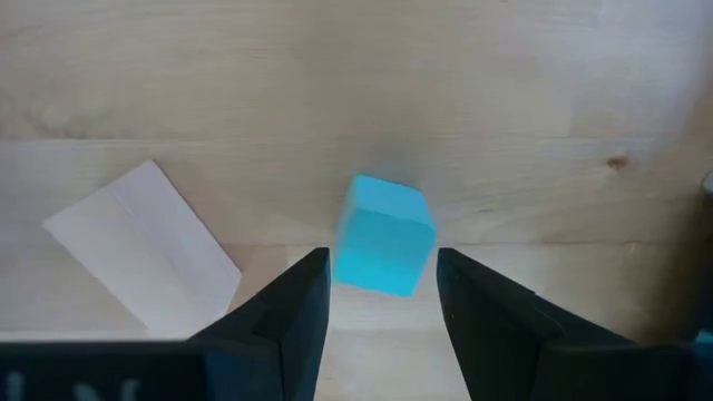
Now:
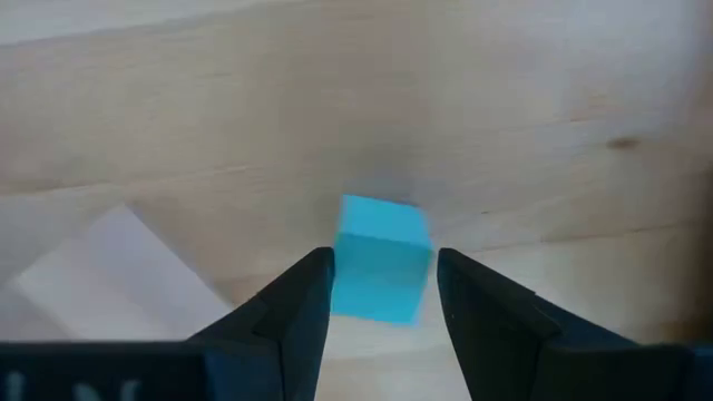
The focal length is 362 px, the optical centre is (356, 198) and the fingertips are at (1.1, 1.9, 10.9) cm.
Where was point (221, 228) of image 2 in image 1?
[239, 195]
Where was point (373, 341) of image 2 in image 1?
[373, 314]
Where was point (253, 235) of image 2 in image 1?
[268, 204]
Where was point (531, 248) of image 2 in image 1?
[523, 248]
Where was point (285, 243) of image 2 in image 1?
[296, 214]
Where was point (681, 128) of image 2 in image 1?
[670, 154]
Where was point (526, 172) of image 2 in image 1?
[526, 178]
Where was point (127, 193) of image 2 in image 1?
[153, 150]
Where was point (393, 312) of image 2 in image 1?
[393, 286]
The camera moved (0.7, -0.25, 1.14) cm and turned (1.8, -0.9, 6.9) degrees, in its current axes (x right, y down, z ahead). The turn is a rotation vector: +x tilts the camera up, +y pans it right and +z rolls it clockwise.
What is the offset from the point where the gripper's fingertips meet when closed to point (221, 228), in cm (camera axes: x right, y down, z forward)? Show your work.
Match in image 1: (239, 195)
Lens distortion: small
Without the rotation = (239, 195) rotated by (-1.8, 0.9, -6.9) degrees = (246, 220)
Disparity in x = 246 - 221 = 25 px
Pixels from centre = 246 - 356 = -110 px
Depth = (focal length × move right - pixels from centre × move ahead) / disparity = (362 × 0.7 - (-110) × 1.14) / 25 = (253.4 - (-125.4)) / 25 = 378.8 / 25 = 15.2 cm
Right of the camera = (x - centre x) × depth / focal length = (221 - 356) × 15.2 / 362 = -5.7 cm
Down from the camera = (y - centre y) × depth / focal length = (228 - 198) × 15.2 / 362 = 1.3 cm
From the fingertips = (right, down, depth) - fingertips = (-5.7, 1.3, 15.2) - (1.1, 1.9, 10.9) = (-6.8, -0.6, 4.3) cm
If I closed now, would that point be between the fingertips? no
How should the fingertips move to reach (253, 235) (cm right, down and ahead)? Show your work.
Match in image 1: (268, 204)
Lens distortion: small
Without the rotation = (268, 204) rotated by (-1.8, 0.9, -6.9) degrees = (276, 225)
Disparity in x = 276 - 253 = 23 px
Pixels from centre = 276 - 356 = -80 px
Depth = (focal length × move right - pixels from centre × move ahead) / disparity = (362 × 0.7 - (-80) × 1.14) / 23 = (253.4 - (-91.2)) / 23 = 344.6 / 23 = 15.0 cm
Right of the camera = (x - centre x) × depth / focal length = (253 - 356) × 15.0 / 362 = -4.3 cm
Down from the camera = (y - centre y) × depth / focal length = (235 - 198) × 15.0 / 362 = 1.5 cm
From the fingertips = (right, down, depth) - fingertips = (-4.3, 1.5, 15.0) - (1.1, 1.9, 10.9) = (-5.4, -0.4, 4.1) cm
If I closed now, would that point be between the fingertips? no
